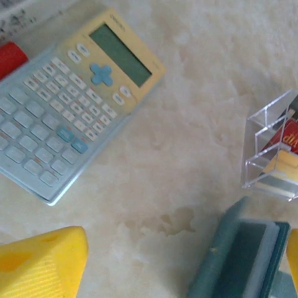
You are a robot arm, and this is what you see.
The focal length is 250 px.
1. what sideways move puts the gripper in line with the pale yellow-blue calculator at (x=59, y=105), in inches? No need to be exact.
Roughly 4 inches to the left.
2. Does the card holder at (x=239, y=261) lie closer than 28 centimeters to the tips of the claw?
yes
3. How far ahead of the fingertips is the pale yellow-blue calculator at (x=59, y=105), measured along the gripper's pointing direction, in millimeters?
Around 107 millimeters to go.
